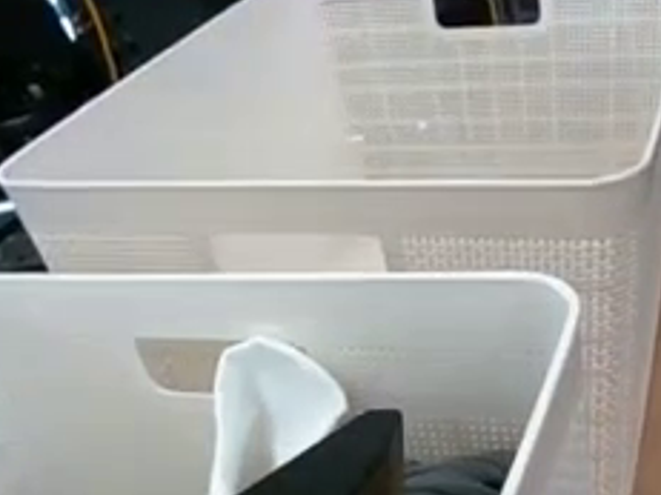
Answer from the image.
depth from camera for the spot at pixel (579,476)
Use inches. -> About 10.3in from the camera.
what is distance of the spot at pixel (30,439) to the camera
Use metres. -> About 0.426m.
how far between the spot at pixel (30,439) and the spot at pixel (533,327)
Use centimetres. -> Approximately 24.8cm.
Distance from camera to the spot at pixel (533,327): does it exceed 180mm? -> Yes
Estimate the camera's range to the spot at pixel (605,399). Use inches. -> The depth is 15.5in.
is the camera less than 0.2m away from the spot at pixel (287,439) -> No
